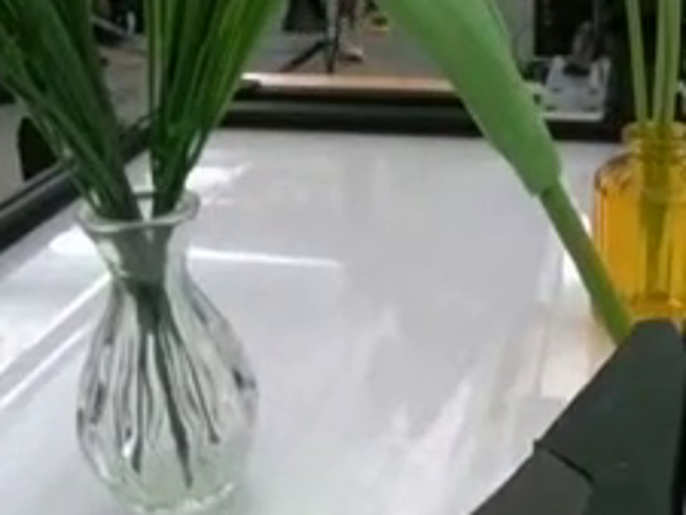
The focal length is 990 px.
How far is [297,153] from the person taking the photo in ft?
2.416

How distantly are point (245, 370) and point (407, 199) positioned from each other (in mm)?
281

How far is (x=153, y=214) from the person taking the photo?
346 millimetres

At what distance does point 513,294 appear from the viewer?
50.9 centimetres

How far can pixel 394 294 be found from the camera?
522 mm

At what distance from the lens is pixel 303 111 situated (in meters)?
0.796

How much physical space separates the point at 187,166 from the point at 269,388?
0.142 metres

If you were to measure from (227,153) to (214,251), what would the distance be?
0.173m

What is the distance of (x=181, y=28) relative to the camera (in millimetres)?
330

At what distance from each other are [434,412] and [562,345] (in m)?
0.077

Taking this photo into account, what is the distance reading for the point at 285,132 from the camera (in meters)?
0.785

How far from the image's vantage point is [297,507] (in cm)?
37.6

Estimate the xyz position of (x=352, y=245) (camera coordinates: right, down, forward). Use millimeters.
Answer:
(8, -7, 583)

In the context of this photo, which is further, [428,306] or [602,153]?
[602,153]

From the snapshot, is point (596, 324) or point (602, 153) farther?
point (602, 153)

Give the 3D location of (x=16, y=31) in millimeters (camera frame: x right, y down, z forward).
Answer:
(-85, -62, 293)

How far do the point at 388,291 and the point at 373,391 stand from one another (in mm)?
96

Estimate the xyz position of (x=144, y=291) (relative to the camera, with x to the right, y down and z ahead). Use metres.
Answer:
(-0.063, 0.011, 0.355)

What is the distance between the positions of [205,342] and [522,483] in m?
0.303

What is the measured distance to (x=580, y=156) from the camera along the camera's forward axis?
693 millimetres
